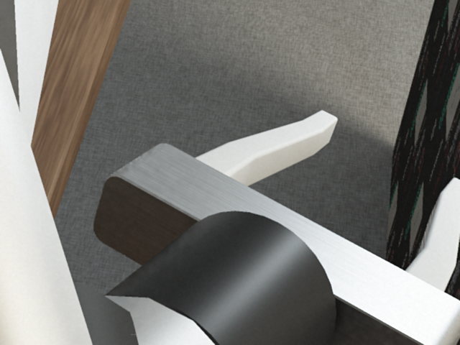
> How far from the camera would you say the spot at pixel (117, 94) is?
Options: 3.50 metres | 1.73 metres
1.73 metres
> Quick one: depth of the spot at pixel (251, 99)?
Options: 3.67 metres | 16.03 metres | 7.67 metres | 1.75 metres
1.75 metres
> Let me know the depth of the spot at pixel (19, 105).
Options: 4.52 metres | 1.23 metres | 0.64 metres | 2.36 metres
0.64 metres
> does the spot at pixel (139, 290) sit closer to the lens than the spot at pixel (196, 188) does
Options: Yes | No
Yes
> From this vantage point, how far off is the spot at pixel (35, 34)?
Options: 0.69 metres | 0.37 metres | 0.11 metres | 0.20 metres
0.69 metres
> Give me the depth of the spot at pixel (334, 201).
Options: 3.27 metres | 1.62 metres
1.62 metres
